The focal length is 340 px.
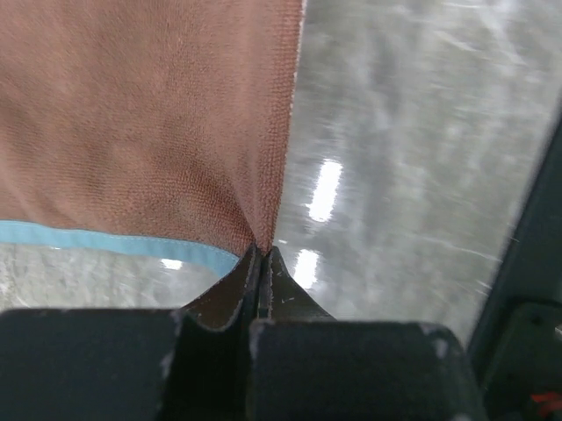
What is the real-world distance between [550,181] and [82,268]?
26.5cm

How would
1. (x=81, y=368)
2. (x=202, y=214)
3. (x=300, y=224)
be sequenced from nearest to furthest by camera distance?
1. (x=81, y=368)
2. (x=202, y=214)
3. (x=300, y=224)

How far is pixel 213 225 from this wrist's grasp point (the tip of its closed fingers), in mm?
35

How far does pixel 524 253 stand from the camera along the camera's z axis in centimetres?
20.1

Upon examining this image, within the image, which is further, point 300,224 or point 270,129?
point 300,224

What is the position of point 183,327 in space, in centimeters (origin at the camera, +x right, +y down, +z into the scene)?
(-1.1, 1.3, 3.8)

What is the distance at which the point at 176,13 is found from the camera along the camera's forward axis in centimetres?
15.4

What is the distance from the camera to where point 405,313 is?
0.679 feet

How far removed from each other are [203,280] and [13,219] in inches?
3.99

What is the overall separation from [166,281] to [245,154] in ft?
0.29

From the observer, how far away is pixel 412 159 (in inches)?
7.26

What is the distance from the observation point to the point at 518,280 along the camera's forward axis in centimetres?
20.5

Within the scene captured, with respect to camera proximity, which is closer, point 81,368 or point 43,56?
point 81,368

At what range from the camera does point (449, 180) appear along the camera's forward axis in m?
0.19

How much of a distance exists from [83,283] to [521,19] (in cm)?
26.7

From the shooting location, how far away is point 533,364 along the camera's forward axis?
0.21 metres

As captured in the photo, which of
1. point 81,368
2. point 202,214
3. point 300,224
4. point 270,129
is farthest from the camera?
point 300,224

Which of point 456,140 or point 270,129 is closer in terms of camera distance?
point 270,129

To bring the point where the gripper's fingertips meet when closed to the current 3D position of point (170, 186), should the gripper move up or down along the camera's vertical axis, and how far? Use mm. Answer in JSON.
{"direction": "up", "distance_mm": 31}

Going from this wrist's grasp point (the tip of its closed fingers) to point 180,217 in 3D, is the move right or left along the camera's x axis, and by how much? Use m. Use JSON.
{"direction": "left", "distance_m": 0.044}

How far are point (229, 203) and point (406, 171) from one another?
0.10 m

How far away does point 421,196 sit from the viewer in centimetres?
19.0

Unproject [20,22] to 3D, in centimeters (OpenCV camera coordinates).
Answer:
(-11.7, -8.6, 15.4)

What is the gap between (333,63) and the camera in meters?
0.17

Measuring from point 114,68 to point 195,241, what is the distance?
0.296ft

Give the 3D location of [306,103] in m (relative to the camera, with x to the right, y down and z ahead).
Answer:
(0.013, -0.055, 0.173)

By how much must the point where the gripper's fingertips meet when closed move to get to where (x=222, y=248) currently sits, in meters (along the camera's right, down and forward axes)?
(-0.023, 0.001, 0.025)
